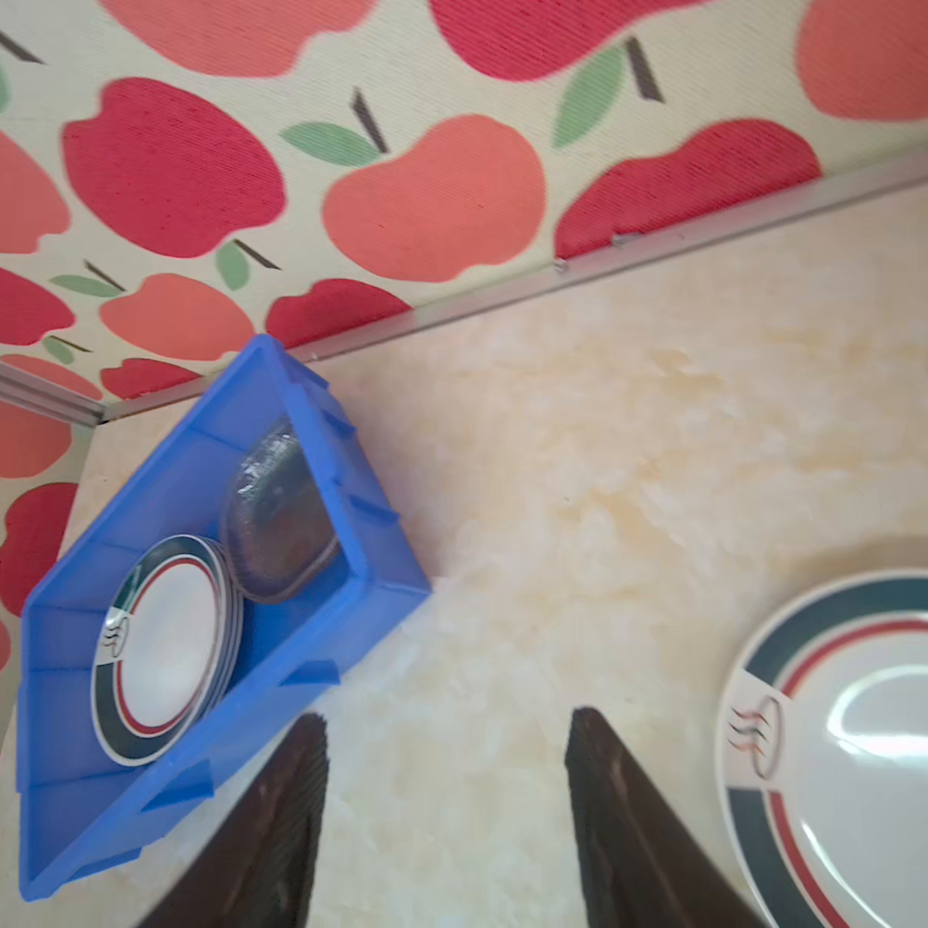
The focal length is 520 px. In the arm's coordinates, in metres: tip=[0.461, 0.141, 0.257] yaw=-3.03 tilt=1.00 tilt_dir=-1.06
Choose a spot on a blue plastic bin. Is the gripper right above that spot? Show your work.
Blue plastic bin: at (301, 665)
Spot straight below the gripper: (670, 705)
Offset right in the picture ≈ -0.216 m
Offset up in the picture ≈ 0.022 m
Picture right, in the arm's axes = (cos(yaw), sin(yaw)) = (cos(-3.03), sin(-3.03)) = (-0.994, -0.111)
Picture up, in the arm's axes = (-sin(yaw), cos(yaw)) = (0.111, -0.994)
Move = offset right × picture right + offset up × picture up = -0.216 × (-0.994, -0.111) + 0.022 × (0.111, -0.994) = (0.217, 0.002) m
Goal = tip + move = (0.461, 0.141) + (0.217, 0.002) = (0.678, 0.143) m
Length of the move = √(0.217² + 0.002²) = 0.217 m
Lined up (within 0.02 m)? 0.217 ≥ 0.02, so no
